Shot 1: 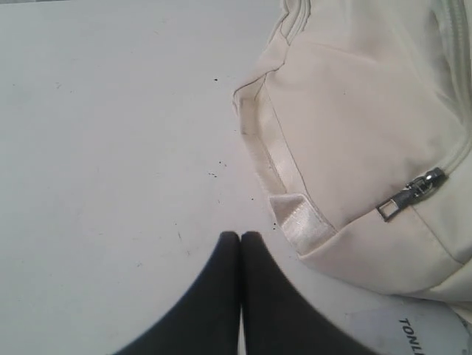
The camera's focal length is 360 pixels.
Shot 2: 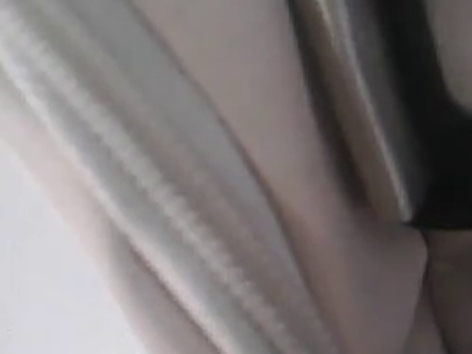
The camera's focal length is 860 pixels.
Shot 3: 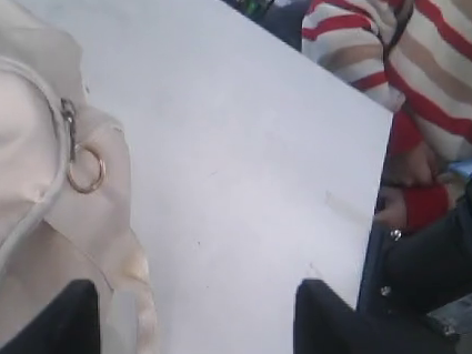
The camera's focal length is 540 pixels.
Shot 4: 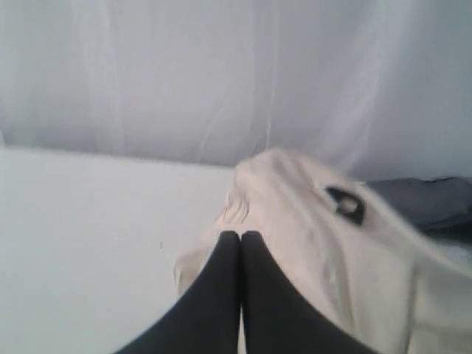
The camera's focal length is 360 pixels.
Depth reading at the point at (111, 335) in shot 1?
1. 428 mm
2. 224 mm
2
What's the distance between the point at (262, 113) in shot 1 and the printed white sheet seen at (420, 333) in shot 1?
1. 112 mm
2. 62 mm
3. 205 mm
3
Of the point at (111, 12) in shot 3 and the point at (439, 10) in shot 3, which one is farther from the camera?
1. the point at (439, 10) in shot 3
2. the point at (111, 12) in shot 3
1
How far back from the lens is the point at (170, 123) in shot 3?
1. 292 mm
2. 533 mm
2
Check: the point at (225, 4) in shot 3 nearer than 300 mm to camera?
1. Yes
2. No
2
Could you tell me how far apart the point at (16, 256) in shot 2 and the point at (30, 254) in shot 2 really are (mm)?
6 mm
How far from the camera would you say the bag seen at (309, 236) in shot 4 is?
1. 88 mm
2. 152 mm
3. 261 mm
3
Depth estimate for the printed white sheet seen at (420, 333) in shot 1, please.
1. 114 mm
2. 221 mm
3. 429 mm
2
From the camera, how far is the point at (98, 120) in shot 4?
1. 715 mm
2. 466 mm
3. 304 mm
1
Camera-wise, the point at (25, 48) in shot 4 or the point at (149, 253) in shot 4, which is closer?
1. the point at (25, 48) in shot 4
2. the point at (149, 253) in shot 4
2
